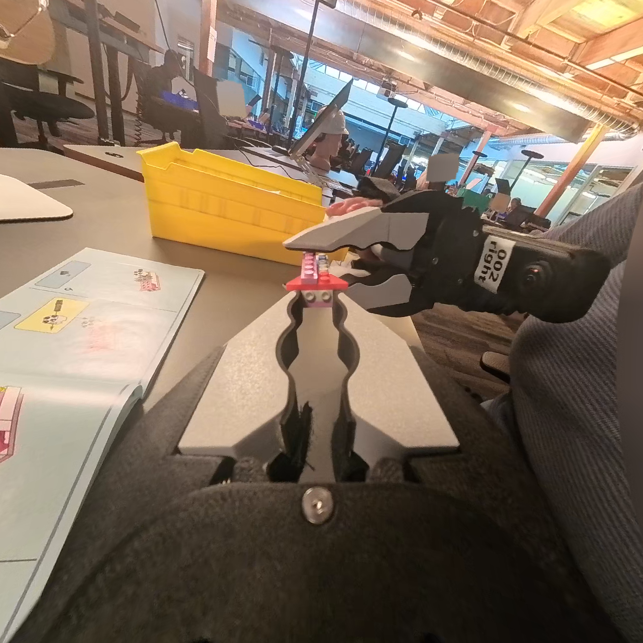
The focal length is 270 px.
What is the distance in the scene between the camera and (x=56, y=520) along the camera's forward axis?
113 millimetres

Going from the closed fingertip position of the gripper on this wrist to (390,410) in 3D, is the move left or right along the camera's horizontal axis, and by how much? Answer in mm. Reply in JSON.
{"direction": "right", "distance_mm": 19}

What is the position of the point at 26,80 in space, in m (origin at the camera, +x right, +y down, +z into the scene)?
(-2.174, -1.777, 1.987)

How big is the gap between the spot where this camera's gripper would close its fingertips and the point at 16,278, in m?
0.28

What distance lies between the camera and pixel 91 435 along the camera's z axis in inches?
5.20

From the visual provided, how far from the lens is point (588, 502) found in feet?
0.54

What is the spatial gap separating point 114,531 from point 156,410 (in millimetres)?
29

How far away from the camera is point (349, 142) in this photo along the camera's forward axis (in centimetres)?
376.9

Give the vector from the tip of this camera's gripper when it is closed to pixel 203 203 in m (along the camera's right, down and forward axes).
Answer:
(-0.156, -0.141, 0.205)

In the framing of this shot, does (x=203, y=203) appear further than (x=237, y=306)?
Yes

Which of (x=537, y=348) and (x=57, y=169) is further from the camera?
(x=57, y=169)

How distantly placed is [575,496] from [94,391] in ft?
0.97

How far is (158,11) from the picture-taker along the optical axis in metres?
4.31

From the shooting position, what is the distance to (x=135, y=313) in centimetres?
24.0

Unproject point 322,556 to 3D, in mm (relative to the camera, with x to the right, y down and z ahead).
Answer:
(0, 38, 44)

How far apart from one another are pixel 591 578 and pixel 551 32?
22.519 ft

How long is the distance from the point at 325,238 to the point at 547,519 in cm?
14.7

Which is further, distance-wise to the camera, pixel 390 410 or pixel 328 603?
pixel 390 410

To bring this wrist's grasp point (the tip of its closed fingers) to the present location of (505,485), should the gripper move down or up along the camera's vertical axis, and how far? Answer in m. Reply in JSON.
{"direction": "down", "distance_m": 0.050}

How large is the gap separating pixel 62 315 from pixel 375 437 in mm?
263

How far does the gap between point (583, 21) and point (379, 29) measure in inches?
111.86

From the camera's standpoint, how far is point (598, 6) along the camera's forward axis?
3.38 meters

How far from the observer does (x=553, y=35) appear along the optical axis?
4.11 m

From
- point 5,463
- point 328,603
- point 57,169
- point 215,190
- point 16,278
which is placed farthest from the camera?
point 57,169

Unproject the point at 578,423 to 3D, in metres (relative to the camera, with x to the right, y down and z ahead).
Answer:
(0.184, 0.073, 0.193)

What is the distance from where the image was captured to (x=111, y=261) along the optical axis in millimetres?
295

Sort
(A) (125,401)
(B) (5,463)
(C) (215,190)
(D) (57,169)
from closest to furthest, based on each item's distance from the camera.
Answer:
1. (B) (5,463)
2. (A) (125,401)
3. (C) (215,190)
4. (D) (57,169)
